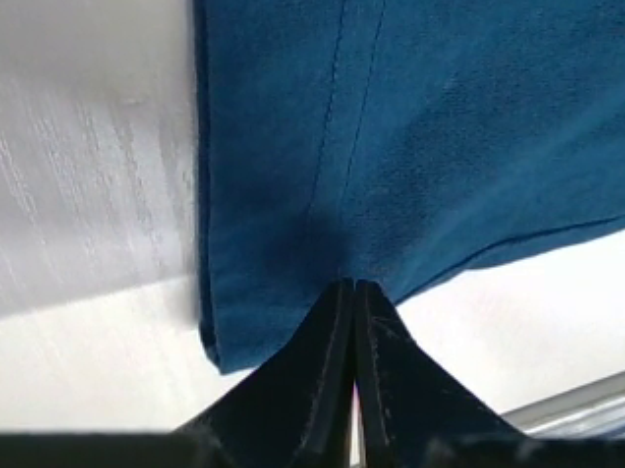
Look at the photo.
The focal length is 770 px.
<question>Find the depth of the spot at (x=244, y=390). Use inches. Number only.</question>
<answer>3.7</answer>
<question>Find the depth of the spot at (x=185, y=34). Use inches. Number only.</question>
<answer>4.1</answer>
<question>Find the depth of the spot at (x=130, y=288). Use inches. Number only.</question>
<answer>5.9</answer>
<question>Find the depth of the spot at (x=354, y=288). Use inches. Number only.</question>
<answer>5.5</answer>
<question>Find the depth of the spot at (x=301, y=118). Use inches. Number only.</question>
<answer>4.7</answer>
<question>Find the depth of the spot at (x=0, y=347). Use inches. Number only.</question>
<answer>6.0</answer>
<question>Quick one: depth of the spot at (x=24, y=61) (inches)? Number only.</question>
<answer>3.9</answer>
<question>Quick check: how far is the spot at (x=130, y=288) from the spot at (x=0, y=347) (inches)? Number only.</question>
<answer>1.1</answer>
